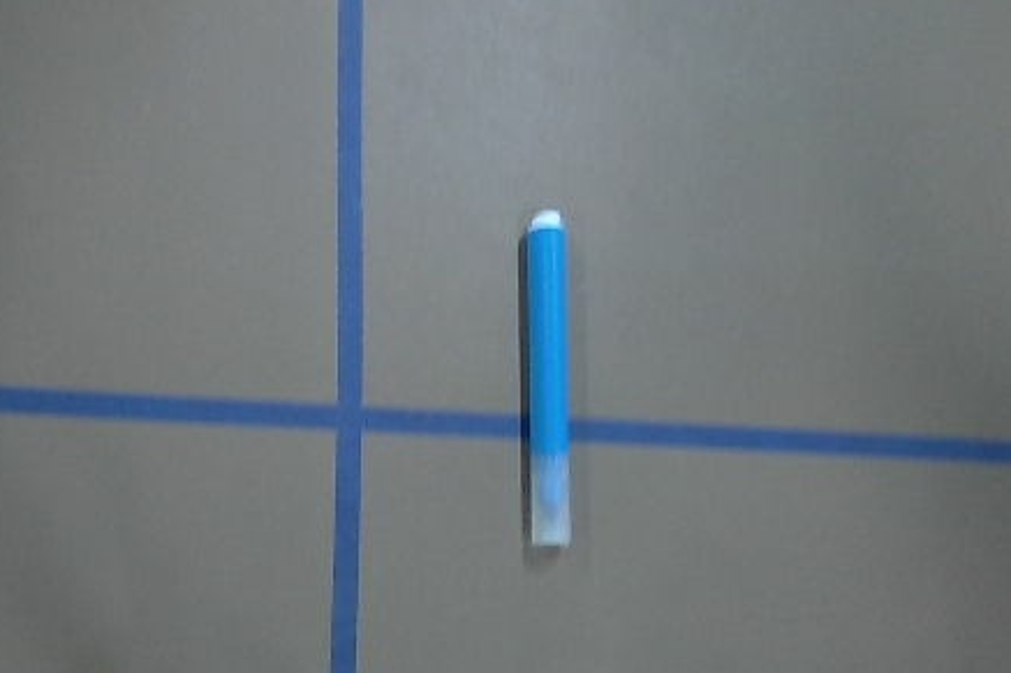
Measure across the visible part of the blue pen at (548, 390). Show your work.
Real span ≈ 13.6 cm
Edge pixels: (546, 211), (550, 544)
Apparent span = sqrt((550 - 546)^2 + (544 - 211)^2) = 333 px
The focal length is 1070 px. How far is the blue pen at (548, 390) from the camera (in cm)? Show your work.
Depth = focal length * real span / apparent span = 1070 * 13.6 / 333 = 43.7 cm
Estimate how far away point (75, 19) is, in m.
0.428
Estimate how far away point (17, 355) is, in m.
0.405
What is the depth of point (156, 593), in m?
0.401
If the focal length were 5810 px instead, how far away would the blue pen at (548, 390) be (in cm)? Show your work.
Depth = focal length * real span / apparent span = 5810 * 13.6 / 333 = 237.3 cm
